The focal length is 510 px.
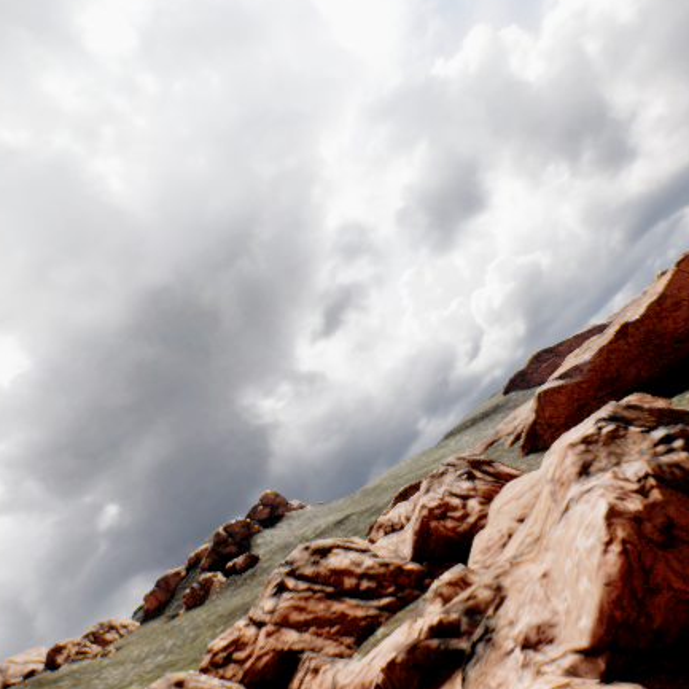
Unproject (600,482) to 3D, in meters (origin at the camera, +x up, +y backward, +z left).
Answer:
(-5.50, -19.96, -10.19)

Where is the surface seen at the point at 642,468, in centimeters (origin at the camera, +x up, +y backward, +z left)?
(-482, -1942, -1155)

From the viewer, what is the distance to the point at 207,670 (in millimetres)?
34622

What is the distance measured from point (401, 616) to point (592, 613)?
20380 millimetres

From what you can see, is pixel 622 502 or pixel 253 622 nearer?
pixel 622 502

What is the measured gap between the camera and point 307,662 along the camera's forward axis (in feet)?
103

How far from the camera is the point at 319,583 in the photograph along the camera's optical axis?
37.8 metres

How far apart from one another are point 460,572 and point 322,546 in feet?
51.8

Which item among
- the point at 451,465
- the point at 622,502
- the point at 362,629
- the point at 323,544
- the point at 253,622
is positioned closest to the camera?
the point at 622,502

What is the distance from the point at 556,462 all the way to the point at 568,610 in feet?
28.2

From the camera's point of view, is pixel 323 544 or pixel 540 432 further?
pixel 540 432

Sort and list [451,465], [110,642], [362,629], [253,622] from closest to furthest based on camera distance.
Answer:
[362,629] → [253,622] → [451,465] → [110,642]

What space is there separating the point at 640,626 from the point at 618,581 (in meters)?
1.38

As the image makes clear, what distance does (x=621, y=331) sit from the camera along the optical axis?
52369mm

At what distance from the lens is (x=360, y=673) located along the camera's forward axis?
26.3m

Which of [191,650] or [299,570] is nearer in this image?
[299,570]

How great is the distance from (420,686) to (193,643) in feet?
150

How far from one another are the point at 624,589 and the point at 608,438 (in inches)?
346

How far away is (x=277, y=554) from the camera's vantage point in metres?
78.5

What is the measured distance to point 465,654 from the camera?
22.0 metres

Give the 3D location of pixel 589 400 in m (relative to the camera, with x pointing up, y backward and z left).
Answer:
(-6.00, -53.76, -26.34)

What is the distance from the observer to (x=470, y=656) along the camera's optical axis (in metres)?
21.6

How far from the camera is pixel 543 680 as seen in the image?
16.0 meters
